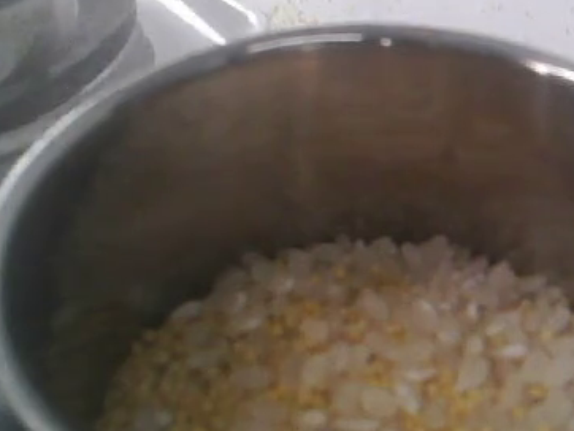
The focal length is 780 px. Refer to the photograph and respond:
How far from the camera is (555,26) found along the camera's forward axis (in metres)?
0.31

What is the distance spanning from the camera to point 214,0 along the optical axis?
0.34 meters

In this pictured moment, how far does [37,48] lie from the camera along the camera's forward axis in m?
0.28

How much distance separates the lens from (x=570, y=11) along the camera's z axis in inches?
12.54

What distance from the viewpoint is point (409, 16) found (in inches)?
13.06

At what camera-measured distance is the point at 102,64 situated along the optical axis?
30.5 centimetres
